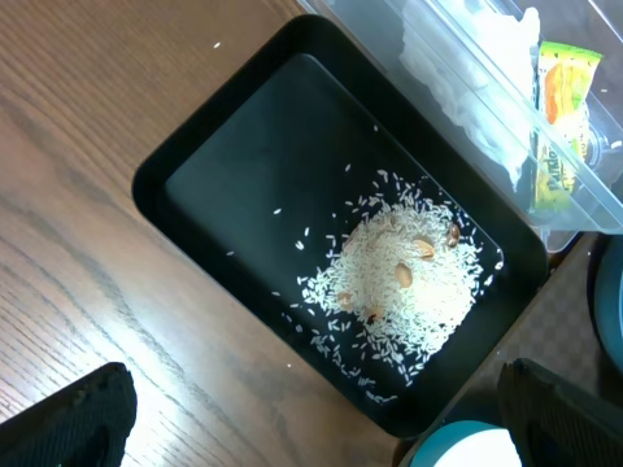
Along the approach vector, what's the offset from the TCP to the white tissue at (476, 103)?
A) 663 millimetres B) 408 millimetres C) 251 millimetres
C)

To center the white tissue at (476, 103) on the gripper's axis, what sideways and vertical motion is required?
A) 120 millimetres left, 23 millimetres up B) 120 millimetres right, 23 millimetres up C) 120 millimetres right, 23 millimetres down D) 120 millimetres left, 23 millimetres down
B)

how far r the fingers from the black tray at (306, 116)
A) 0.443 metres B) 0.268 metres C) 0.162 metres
B)

